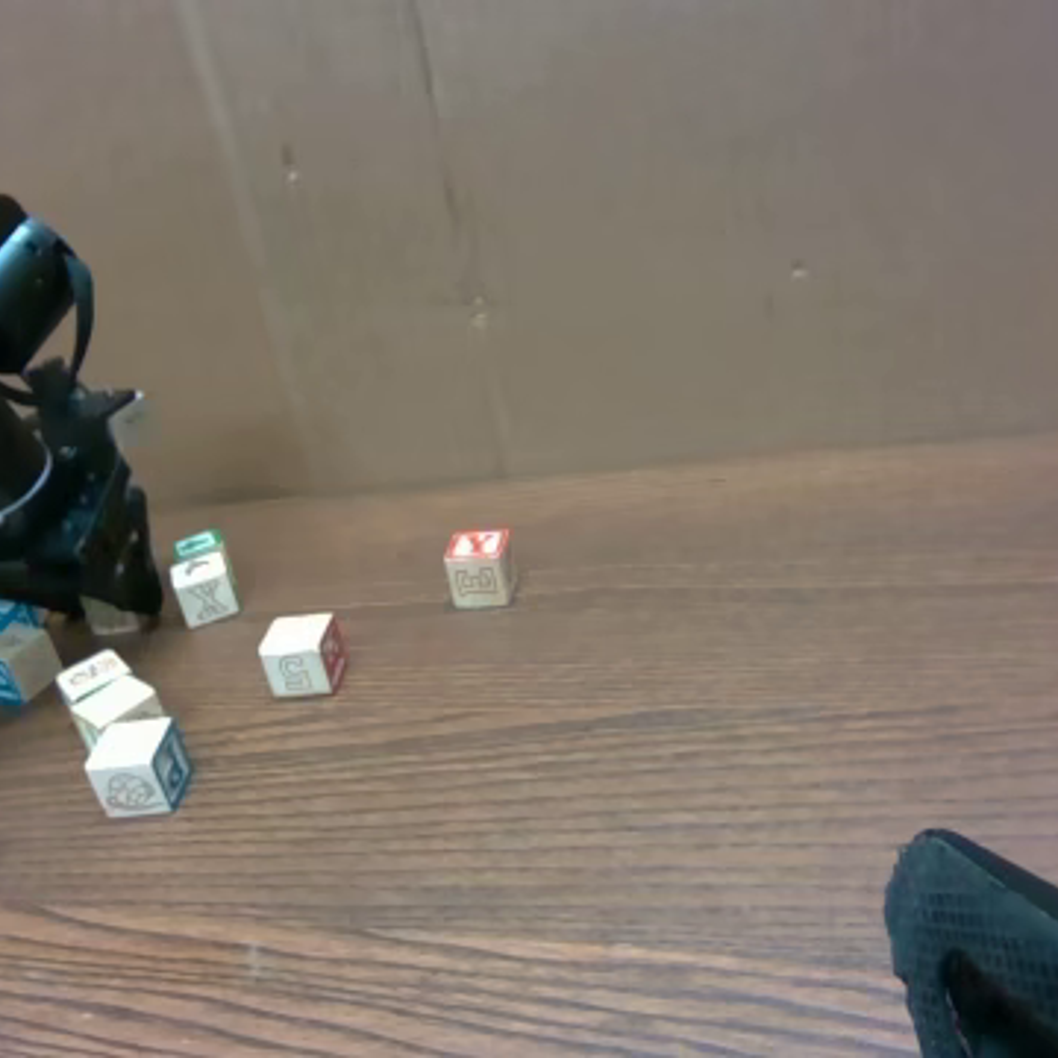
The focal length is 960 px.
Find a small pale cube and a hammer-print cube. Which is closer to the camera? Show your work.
Small pale cube: at (139, 768), depth ≈ 39.4 cm
Hammer-print cube: at (480, 568), depth ≈ 49.6 cm
Comparison: 39.4 < 49.6
Closer to the camera: small pale cube
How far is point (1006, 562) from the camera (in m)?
0.44
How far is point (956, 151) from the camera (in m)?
0.50
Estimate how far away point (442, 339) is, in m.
0.62
